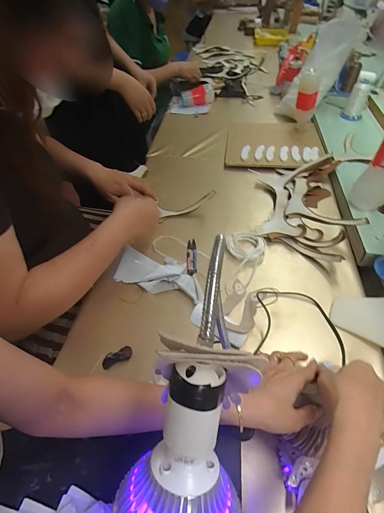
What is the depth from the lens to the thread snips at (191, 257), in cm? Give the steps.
Opposite edges: (192, 239), (192, 275)
Actual size across the view ≈ 7.8 cm
Apparent size = 275 - 239 = 36 px
Focal length ≈ 280 px
Distance = focal length × actual size / apparent size = 280 × 7.8 / 36 = 60.7 cm
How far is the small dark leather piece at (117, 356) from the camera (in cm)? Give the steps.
Opposite edges: (102, 364), (132, 351)
Actual size across the view ≈ 5.4 cm
Apparent size = √((132 - 102)² + (364 - 351)²) = 33 px
Distance = focal length × actual size / apparent size = 280 × 5.4 / 33 = 45.8 cm
